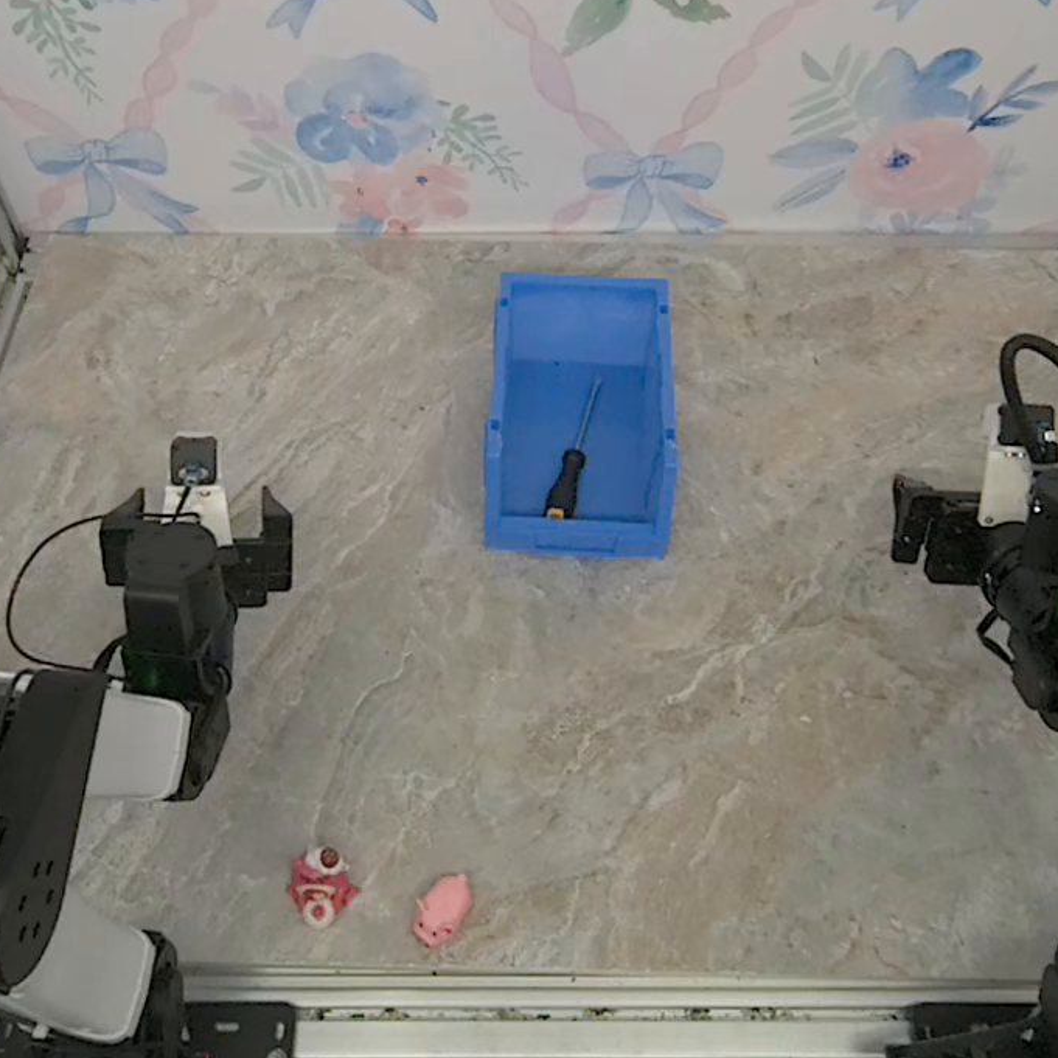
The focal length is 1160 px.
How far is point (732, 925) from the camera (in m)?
0.812
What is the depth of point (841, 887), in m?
0.828
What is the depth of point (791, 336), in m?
1.152
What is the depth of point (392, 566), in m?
0.988
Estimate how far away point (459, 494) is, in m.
1.027
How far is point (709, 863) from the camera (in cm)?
84.0
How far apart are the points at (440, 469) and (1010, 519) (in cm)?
47.4
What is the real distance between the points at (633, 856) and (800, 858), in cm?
12.2
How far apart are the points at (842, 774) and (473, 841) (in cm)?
28.4
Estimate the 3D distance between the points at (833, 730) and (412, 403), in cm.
46.5
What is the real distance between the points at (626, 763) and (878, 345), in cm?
49.5
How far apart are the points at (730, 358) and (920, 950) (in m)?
0.532
